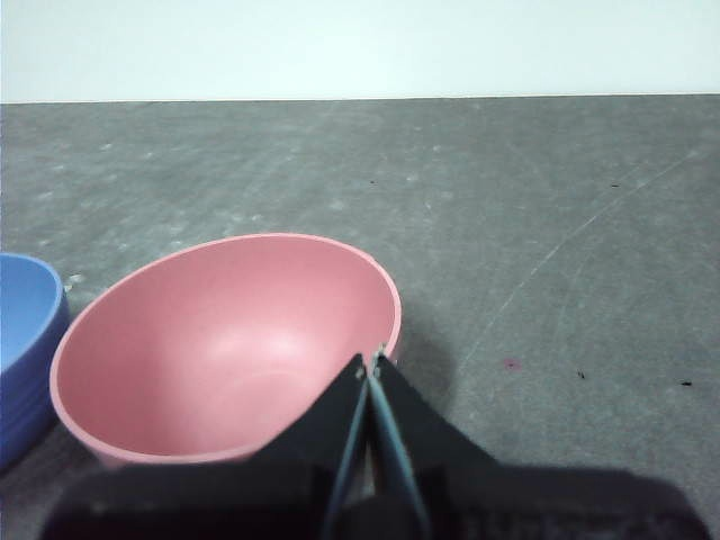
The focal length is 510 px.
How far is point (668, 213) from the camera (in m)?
0.417
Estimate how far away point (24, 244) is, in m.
0.450
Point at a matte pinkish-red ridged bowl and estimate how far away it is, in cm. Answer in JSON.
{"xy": [219, 343], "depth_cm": 29.2}
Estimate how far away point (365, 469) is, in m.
0.116
